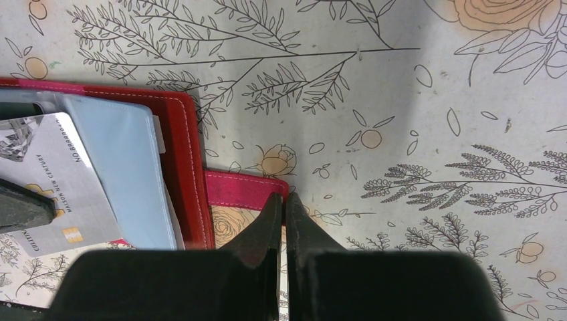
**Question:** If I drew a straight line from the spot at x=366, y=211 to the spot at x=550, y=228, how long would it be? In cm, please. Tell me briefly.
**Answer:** 8.5 cm

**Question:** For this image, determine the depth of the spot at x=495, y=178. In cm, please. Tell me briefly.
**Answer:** Roughly 13.1 cm from the viewpoint.

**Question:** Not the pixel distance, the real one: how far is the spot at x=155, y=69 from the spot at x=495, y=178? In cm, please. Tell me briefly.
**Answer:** About 16.6 cm.

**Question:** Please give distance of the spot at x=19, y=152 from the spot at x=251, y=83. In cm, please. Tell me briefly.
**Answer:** Around 12.7 cm.

